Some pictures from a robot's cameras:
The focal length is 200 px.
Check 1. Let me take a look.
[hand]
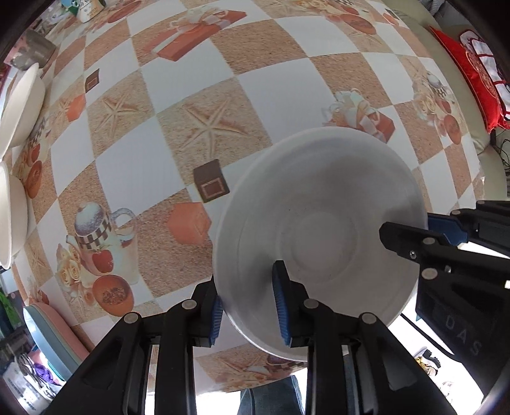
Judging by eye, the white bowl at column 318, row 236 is 127 mm from the camera.
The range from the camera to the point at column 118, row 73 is 112 mm.
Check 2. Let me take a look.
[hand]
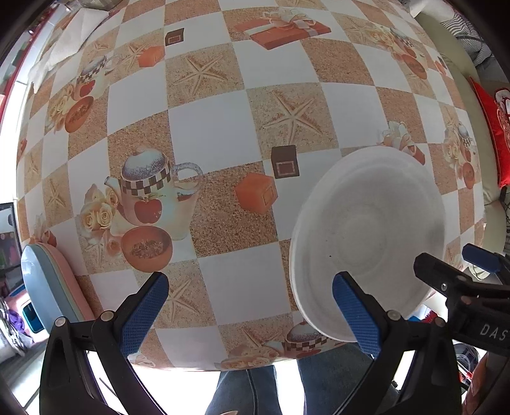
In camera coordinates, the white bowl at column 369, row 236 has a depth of 147 mm.
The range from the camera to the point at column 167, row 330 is 154 mm.
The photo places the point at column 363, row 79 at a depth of 132 mm.
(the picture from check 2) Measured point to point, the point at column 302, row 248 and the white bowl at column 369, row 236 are 89 mm apart.
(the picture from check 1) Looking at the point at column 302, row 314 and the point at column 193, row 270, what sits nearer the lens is the point at column 302, row 314.
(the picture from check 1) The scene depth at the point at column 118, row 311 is 133 mm.
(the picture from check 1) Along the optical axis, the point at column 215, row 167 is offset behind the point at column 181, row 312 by 55 mm.
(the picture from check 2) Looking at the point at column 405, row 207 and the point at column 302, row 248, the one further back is the point at column 405, row 207.
